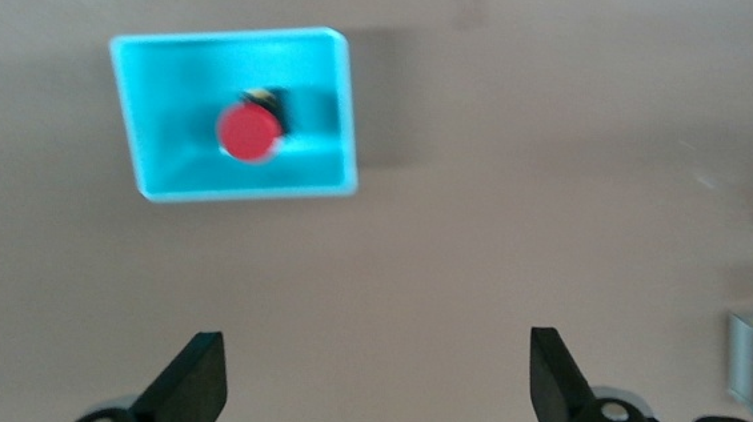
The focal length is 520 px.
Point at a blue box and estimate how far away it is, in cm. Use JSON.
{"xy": [176, 80], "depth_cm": 38.8}
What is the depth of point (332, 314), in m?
0.458
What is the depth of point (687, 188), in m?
0.430
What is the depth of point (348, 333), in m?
0.463
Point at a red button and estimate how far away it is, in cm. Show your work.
Location: (247, 128)
Opposite edges: (220, 118), (275, 145)
Apparent size = √((275 − 220)² + (145 − 118)²) = 61 px
Physical size ≈ 3.9 cm
Depth = focal length × physical size / apparent size = 520 × 3.9 / 61 = 33.2 cm
